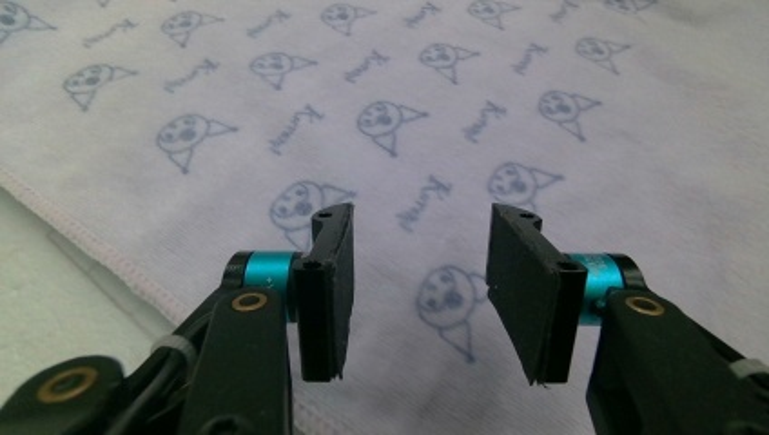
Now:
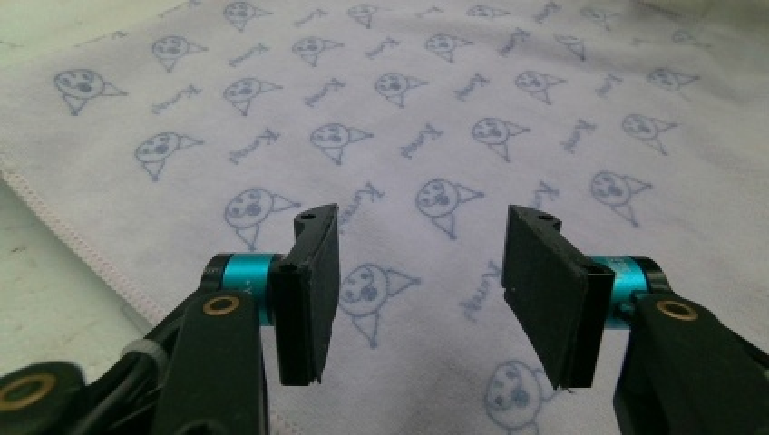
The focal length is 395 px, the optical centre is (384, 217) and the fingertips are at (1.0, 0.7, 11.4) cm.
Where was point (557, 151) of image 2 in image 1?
[507, 73]
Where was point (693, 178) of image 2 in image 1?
[643, 95]
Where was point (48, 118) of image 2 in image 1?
out of view
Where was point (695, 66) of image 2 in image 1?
out of view
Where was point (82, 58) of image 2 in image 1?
out of view
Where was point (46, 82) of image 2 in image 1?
out of view
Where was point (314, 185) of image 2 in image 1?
[252, 110]
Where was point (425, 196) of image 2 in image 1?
[367, 117]
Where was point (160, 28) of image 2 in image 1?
out of view
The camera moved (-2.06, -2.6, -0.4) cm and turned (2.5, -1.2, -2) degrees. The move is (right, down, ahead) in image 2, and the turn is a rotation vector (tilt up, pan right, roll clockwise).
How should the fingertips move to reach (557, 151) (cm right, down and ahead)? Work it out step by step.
Same point in image 1: (507, 73)
Lens distortion: small
Corrected for the turn = (507, 73) rotated by (-2.5, 1.2, 2) degrees = (519, 96)
Disparity in y = 96 − 151 = -55 px
Pixels from centre = 96 − 217 = -121 px
Depth = (focal length × move down − pixels from centre × move ahead) / disparity = (395 × (-2.6) − (-121) × (-0.4)) / (-55) = (-1027 − 48.4) / (-55) = -1075.4 / (-55) = 19.6 cm
Right of the camera = (x − centre x) × depth / focal length = (557 − 384) × 19.6 / 395 = 8.6 cm
Down from the camera = (y − centre y) × depth / focal length = (151 − 217) × 19.6 / 395 = -3.3 cm
From the fingertips = (right, down, depth) − fingertips = (8.6, -3.3, 19.6) − (1.0, 0.7, 11.4) = (7.6, -4.0, 8.2) cm
Between the fingers? no
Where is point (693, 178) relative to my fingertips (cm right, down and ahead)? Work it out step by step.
Same point in image 1: (643, 95)
Lens distortion: small
Corrected for the turn = (643, 95) rotated by (-2.5, 1.2, 2) degrees = (656, 121)
Disparity in y = 121 − 178 = -57 px
Pixels from centre = 121 − 217 = -96 px
Depth = (focal length × move down − pixels from centre × move ahead) / disparity = (395 × (-2.6) − (-96) × (-0.4)) / (-57) = (-1027 − 38.4) / (-57) = -1065.4 / (-57) = 18.7 cm
Right of the camera ≈ 14.8 cm
Down from the camera ≈ -1.9 cm
From the fingertips = (right, down, depth) − fingertips = (14.8, -1.9, 18.7) − (1.0, 0.7, 11.4) = (13.8, -2.6, 7.3) cm
Between the fingers? no
